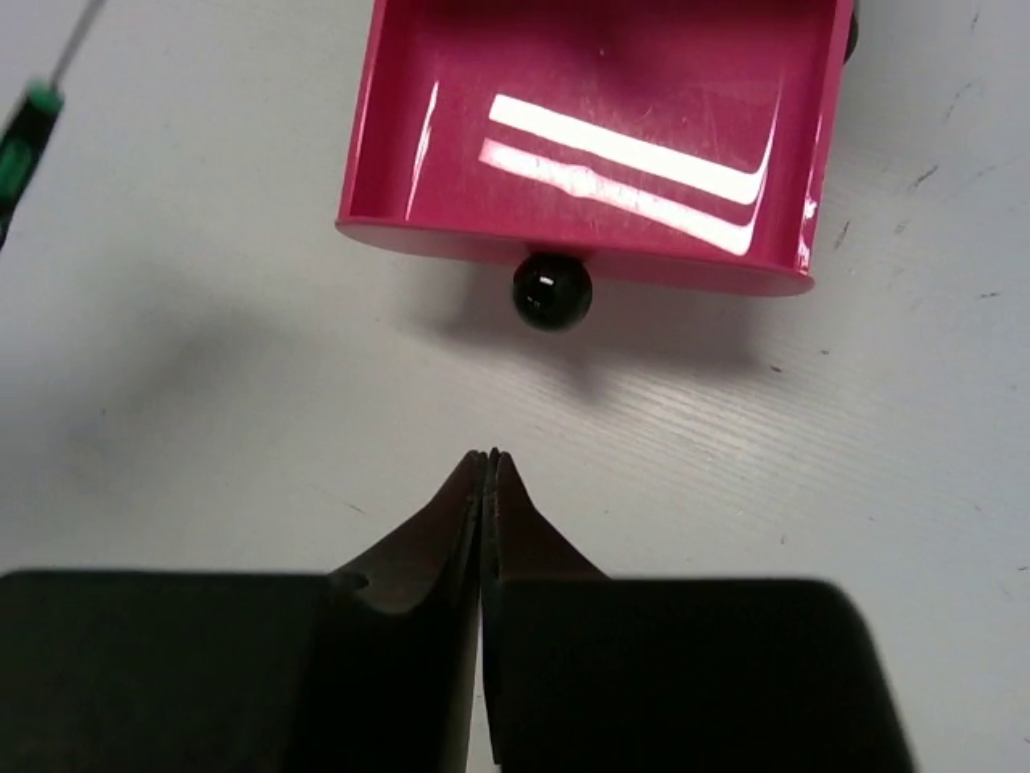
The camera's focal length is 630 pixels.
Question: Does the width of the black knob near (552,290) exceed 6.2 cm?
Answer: no

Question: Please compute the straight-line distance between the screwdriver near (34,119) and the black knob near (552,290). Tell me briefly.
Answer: The screwdriver near (34,119) and the black knob near (552,290) sit about 17.9 cm from each other.

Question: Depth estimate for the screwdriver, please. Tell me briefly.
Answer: Seen from the camera, the screwdriver lies at a depth of 20.3 cm.

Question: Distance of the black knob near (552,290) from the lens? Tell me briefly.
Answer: The z-distance from the camera to the black knob near (552,290) is 22.5 cm.

